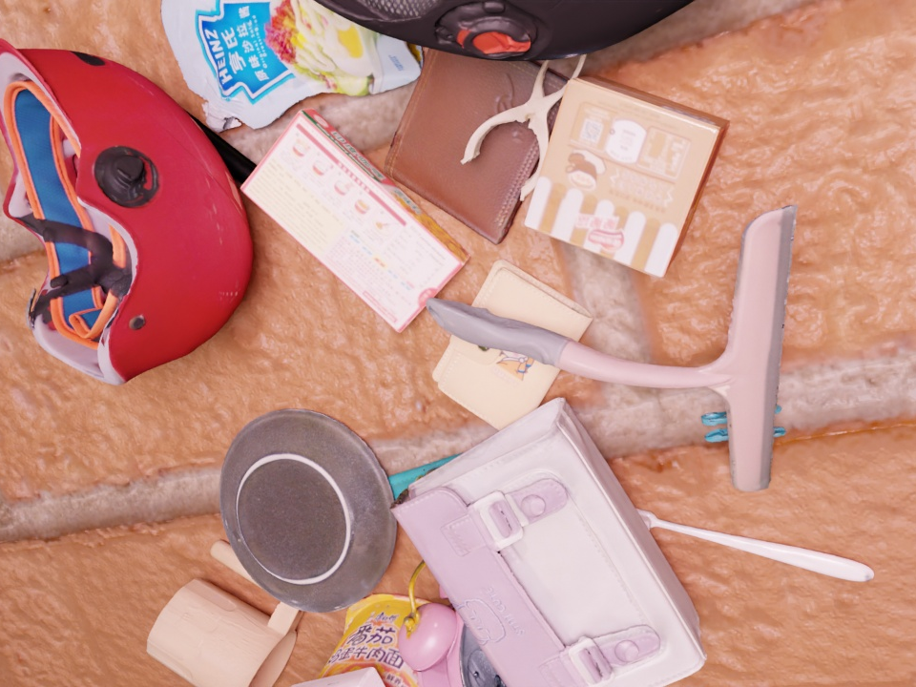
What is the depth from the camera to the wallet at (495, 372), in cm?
64.3
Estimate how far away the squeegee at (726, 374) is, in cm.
57.1
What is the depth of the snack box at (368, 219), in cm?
63.5
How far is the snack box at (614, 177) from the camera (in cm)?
54.8
